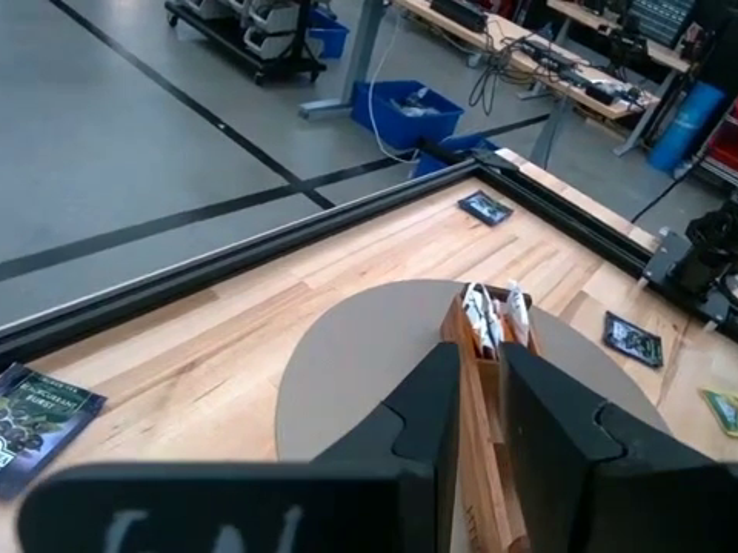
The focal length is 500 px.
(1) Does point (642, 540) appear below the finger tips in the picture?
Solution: Yes
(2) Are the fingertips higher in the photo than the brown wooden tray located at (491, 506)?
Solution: Yes
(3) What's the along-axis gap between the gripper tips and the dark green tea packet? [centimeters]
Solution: 15.3 centimetres
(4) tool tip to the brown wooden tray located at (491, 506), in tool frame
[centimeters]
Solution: Right 2.6 centimetres, then down 19.5 centimetres, then forward 16.0 centimetres
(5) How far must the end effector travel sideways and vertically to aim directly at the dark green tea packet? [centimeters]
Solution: Left 27.0 centimetres, then down 13.2 centimetres
